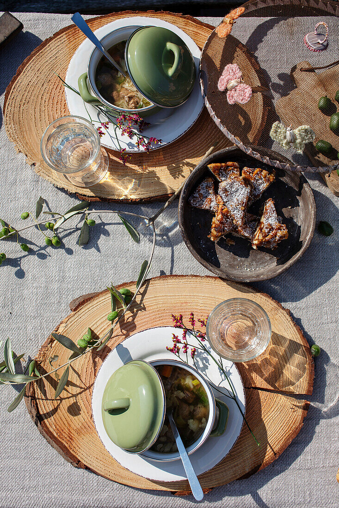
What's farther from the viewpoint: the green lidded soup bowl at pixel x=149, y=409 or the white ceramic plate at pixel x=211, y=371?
The white ceramic plate.
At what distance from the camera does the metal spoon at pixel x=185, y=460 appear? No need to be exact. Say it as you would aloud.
Fifty-seven centimetres.
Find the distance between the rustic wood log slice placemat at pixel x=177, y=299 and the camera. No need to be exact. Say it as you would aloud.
Sixty-seven centimetres.
